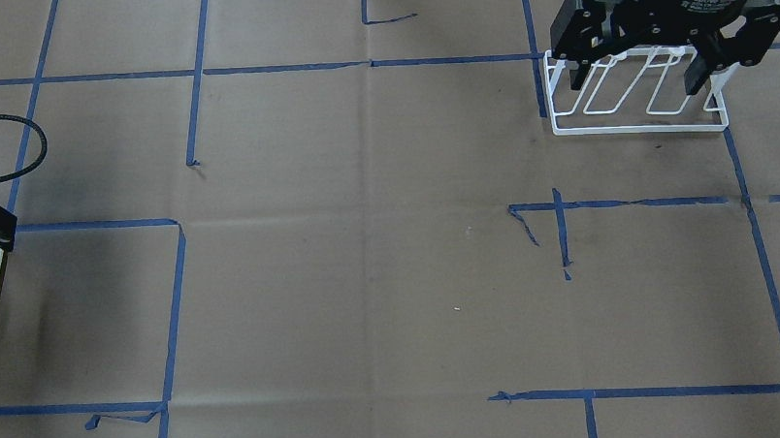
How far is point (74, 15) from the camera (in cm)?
105.0
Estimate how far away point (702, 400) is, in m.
0.769
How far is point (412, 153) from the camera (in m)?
0.917
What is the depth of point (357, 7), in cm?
103.2
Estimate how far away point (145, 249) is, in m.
0.883
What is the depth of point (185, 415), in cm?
79.3
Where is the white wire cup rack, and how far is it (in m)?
(637, 91), 0.935 m
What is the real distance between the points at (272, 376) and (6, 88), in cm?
59.8
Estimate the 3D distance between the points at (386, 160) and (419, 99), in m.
0.108
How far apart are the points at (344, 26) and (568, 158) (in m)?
0.381
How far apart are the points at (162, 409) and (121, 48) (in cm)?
54.9
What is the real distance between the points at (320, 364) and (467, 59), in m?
0.487
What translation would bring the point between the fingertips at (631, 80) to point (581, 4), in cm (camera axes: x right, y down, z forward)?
-7.1, -3.4, -9.0
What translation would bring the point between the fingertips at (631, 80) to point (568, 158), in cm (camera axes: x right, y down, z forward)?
5.9, 3.0, 34.5
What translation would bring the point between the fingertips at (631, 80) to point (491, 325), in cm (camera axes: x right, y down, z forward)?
-6.2, 24.0, 26.0
